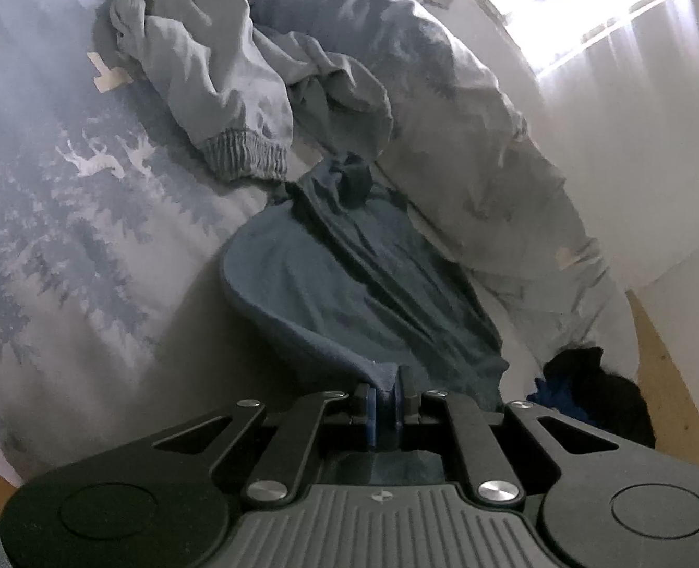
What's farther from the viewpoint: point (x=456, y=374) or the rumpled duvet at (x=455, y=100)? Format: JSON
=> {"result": "rumpled duvet at (x=455, y=100)"}
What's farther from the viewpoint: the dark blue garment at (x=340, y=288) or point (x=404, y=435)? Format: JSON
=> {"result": "dark blue garment at (x=340, y=288)"}
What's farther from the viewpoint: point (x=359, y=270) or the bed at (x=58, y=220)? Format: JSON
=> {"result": "point (x=359, y=270)"}
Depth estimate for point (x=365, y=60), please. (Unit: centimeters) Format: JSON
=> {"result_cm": 62.2}
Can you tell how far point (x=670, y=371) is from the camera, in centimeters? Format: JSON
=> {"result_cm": 103.8}
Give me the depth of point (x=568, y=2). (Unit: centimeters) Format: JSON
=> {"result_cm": 99.5}
